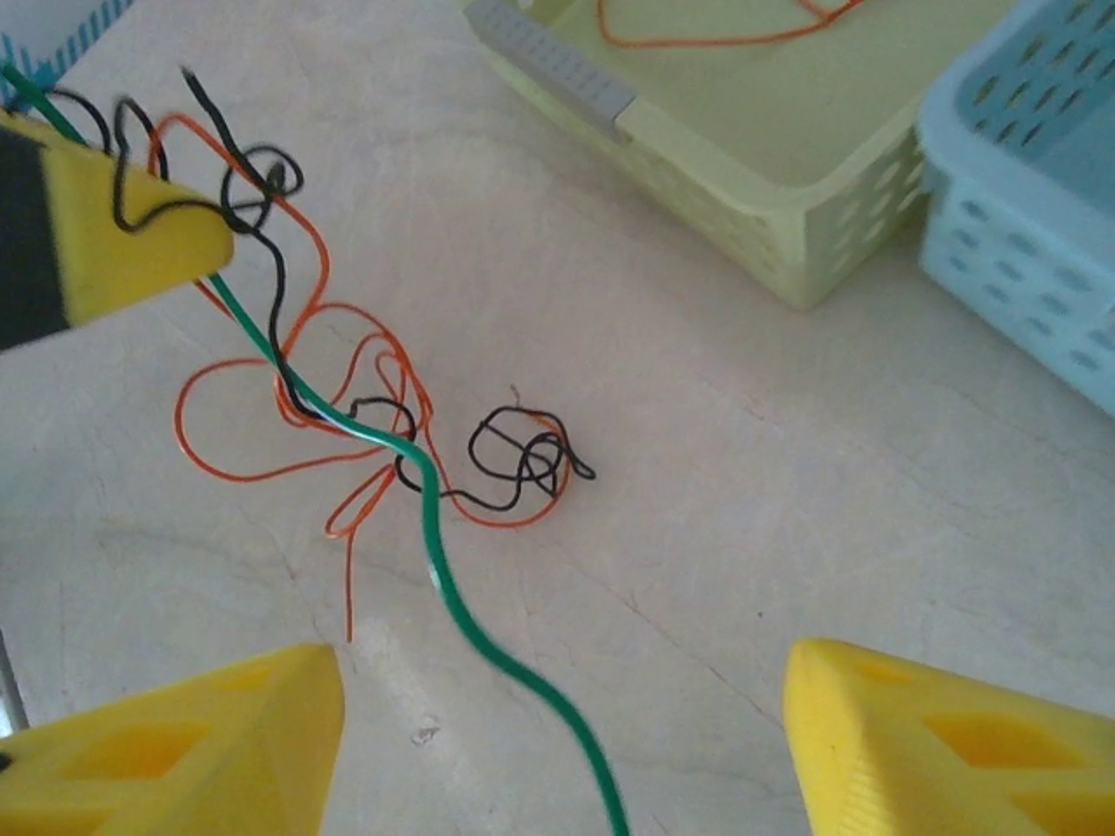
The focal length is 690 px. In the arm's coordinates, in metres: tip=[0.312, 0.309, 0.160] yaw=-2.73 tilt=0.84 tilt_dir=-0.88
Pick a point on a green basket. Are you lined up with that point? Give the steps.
Green basket: at (779, 147)
Going straight down, the gripper lands at: (694, 668)
Gap right in the picture ≈ 0.049 m
Gap up in the picture ≈ 0.189 m
Picture right, in the arm's axes = (cos(yaw), sin(yaw)) = (cos(-2.73), sin(-2.73)) = (-0.916, -0.400)
Picture up, in the arm's axes = (-sin(yaw), cos(yaw)) = (0.400, -0.916)
Move = gap right × picture right + gap up × picture up = 0.049 × (-0.916, -0.400) + 0.189 × (0.400, -0.916) = (0.031, -0.193) m
New position = tip + move = (0.312, 0.309) + (0.031, -0.193) = (0.343, 0.116) m
Length of the move = √(0.031² + (-0.193)²) = 0.195 m
Lined up (within 0.02 m)? 0.195 ≥ 0.02, so no
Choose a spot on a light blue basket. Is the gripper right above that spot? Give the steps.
Light blue basket: at (1016, 126)
Going straight down, the gripper lands at: (694, 668)
Gap right in the picture ≈ 0.111 m
Gap up in the picture ≈ 0.149 m
Picture right, in the arm's axes = (cos(yaw), sin(yaw)) = (cos(-2.73), sin(-2.73)) = (-0.916, -0.400)
Picture up, in the arm's axes = (-sin(yaw), cos(yaw)) = (0.400, -0.916)
Move = gap right × picture right + gap up × picture up = 0.111 × (-0.916, -0.400) + 0.149 × (0.400, -0.916) = (-0.042, -0.181) m
New position = tip + move = (0.312, 0.309) + (-0.042, -0.181) = (0.270, 0.128) m
Length of the move = √((-0.042)² + (-0.181)²) = 0.186 m
Lined up (within 0.02 m)? 0.186 ≥ 0.02, so no
